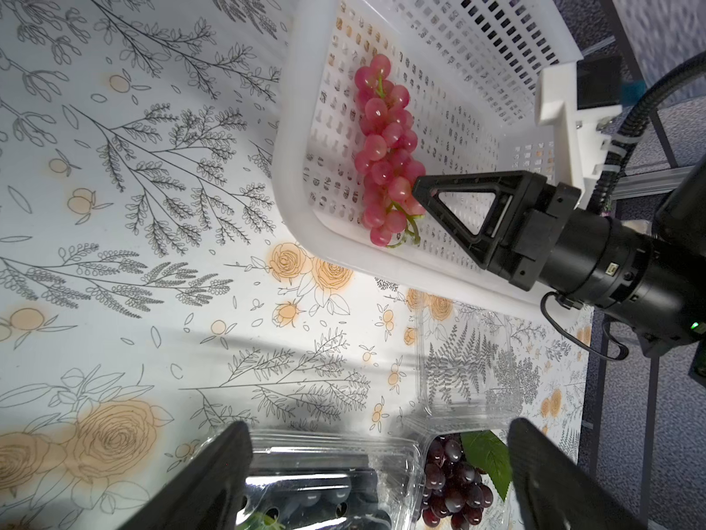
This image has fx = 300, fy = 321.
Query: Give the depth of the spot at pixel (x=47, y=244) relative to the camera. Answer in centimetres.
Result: The z-distance from the camera to the spot at pixel (x=47, y=244) is 17.1 centimeters.
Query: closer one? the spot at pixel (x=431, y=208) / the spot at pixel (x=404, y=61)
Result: Of the two, the spot at pixel (x=431, y=208) and the spot at pixel (x=404, y=61), the one nearest the camera is the spot at pixel (x=431, y=208).
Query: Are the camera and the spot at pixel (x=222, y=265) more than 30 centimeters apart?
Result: nope
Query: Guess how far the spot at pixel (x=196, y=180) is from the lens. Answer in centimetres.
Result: The range from the camera to the spot at pixel (x=196, y=180) is 20.6 centimeters.
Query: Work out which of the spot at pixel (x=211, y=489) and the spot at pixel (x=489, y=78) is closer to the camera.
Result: Of the two, the spot at pixel (x=211, y=489) and the spot at pixel (x=489, y=78), the one nearest the camera is the spot at pixel (x=211, y=489).
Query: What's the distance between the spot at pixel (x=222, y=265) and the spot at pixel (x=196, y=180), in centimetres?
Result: Going straight from the spot at pixel (x=222, y=265) to the spot at pixel (x=196, y=180) covers 5.5 centimeters.
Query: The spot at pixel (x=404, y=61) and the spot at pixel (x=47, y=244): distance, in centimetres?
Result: distance from the spot at pixel (x=404, y=61) to the spot at pixel (x=47, y=244) is roughly 30.6 centimeters
